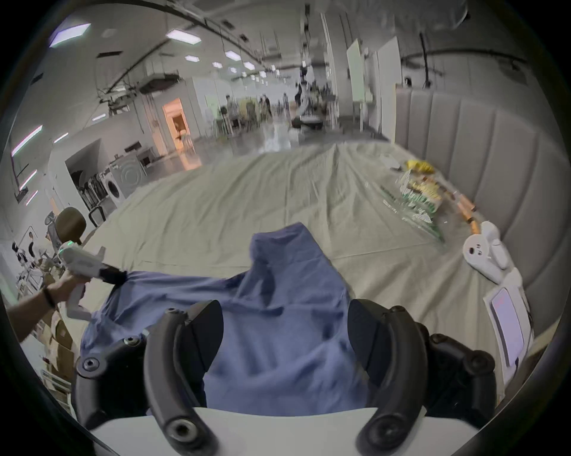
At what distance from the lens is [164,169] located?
3.744 m

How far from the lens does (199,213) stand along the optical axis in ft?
1.617

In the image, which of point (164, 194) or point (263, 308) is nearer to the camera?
point (263, 308)

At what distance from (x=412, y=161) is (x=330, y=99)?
3.578 metres

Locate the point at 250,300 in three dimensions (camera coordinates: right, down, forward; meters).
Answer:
(-0.057, 0.120, 0.259)

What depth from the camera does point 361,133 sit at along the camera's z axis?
9.556 feet

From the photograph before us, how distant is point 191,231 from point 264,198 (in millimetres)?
234

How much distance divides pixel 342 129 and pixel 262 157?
11.166 ft

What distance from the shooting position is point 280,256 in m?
0.308

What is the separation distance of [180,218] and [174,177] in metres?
0.657

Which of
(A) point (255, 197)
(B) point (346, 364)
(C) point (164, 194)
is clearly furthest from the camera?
(C) point (164, 194)

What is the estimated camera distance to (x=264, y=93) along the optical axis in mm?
4885

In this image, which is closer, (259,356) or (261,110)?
(259,356)

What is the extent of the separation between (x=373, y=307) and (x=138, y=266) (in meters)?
0.548

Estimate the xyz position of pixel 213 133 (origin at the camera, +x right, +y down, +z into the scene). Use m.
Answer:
(-2.924, -3.843, 5.751)

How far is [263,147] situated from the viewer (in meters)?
2.908

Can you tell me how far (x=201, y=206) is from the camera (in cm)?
52.6

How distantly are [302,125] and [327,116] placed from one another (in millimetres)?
954

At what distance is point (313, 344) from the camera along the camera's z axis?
19.0 cm

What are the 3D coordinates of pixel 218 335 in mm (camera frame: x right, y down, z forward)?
(-45, 72, 93)

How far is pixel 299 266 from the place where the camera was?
29.0 centimetres

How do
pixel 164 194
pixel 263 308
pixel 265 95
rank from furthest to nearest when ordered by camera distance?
1. pixel 265 95
2. pixel 164 194
3. pixel 263 308

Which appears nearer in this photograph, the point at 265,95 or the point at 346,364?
the point at 346,364
